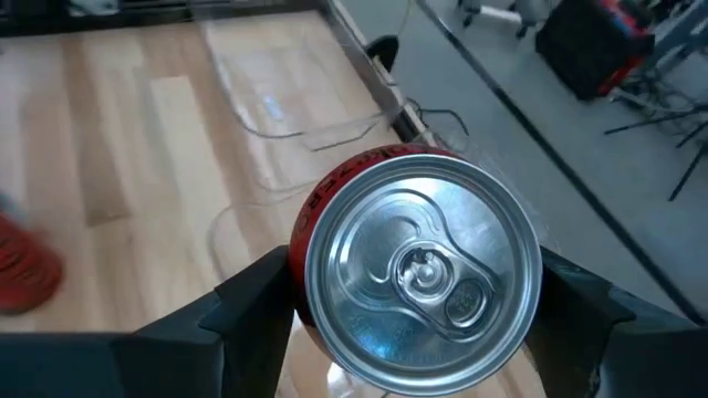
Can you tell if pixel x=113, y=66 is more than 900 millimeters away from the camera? No.
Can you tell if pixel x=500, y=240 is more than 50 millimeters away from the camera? Yes.
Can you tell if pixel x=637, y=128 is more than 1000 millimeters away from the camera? Yes.
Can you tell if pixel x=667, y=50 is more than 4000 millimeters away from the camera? No.
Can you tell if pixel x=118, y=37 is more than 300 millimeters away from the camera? Yes.
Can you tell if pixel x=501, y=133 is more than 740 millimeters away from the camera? Yes.
